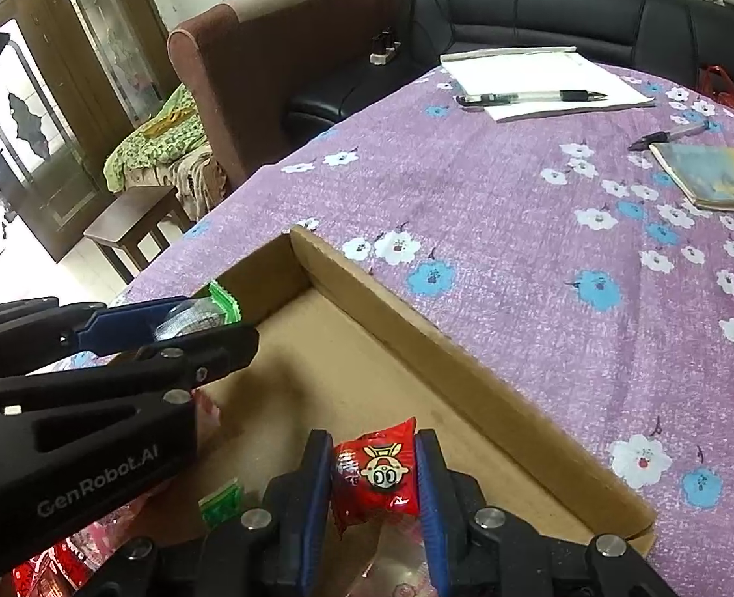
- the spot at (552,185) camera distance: 240 millimeters
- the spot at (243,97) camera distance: 1076 millimeters
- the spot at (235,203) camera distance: 292 millimeters
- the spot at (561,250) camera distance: 199 millimeters
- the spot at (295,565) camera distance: 60 millimeters
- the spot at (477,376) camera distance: 123 millimeters
